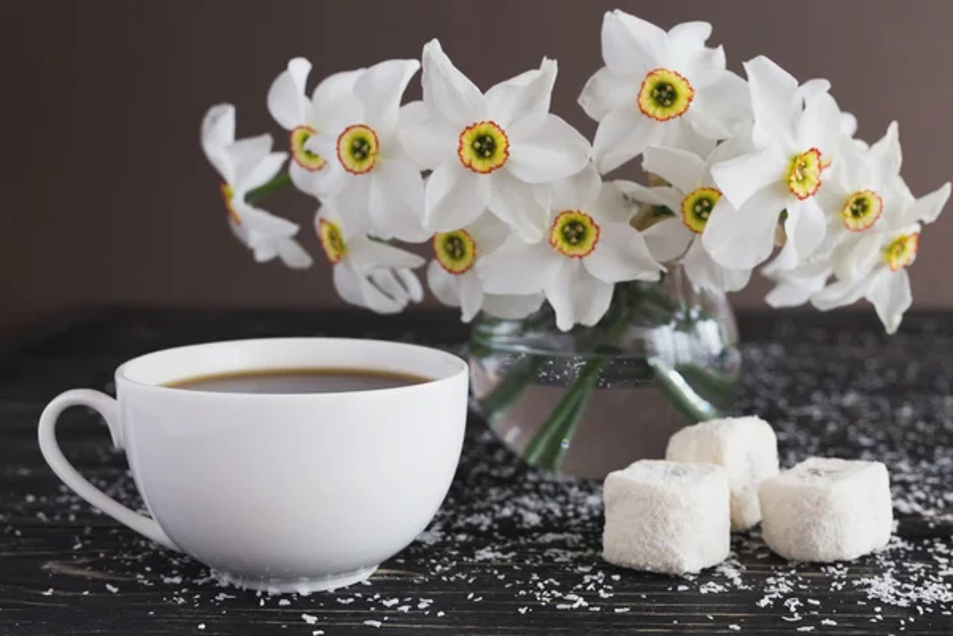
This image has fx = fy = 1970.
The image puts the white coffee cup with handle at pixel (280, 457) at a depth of 546 millimetres.
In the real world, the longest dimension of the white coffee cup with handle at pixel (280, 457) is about 117 millimetres.
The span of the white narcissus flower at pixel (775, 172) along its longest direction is 58 millimetres.
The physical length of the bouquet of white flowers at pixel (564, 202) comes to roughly 228 millimetres.
